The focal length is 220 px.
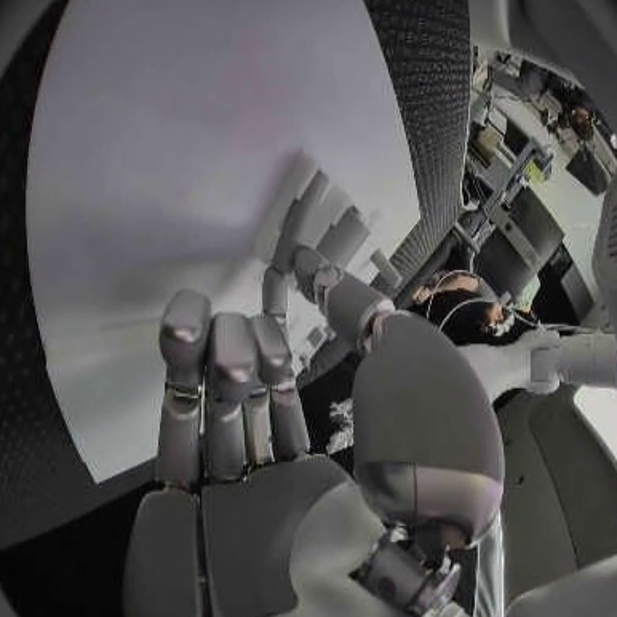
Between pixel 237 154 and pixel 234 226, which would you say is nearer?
pixel 237 154

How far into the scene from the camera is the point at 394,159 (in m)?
0.161

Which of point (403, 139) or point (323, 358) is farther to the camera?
point (323, 358)

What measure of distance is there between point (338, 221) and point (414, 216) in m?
0.217

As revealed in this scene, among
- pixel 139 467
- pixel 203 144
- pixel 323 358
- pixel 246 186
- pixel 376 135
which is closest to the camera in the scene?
pixel 203 144

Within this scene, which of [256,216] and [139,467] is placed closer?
[256,216]

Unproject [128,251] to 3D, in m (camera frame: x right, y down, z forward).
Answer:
(-0.079, -0.022, 0.074)

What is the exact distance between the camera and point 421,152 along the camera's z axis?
19.0 cm

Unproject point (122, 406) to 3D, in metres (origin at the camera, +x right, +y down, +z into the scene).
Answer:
(-0.148, 0.058, 0.123)

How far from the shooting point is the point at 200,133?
68 mm

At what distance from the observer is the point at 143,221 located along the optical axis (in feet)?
0.237

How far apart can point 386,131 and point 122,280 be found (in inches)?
7.02

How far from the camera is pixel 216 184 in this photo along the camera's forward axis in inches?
3.46

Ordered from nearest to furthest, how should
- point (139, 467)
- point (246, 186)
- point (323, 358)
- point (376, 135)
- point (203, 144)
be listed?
point (203, 144) → point (246, 186) → point (376, 135) → point (139, 467) → point (323, 358)

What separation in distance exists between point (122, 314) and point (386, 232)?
0.871 feet

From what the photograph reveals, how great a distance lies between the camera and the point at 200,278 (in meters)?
0.116

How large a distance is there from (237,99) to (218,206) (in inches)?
1.64

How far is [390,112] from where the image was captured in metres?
0.121

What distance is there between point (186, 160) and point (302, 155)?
6.2 cm

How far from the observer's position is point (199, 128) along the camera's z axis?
2.61 inches

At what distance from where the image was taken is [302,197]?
11.5cm

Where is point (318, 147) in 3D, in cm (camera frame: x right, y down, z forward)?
(0.6, -7.4, 11.0)

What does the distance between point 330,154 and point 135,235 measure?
0.109 m
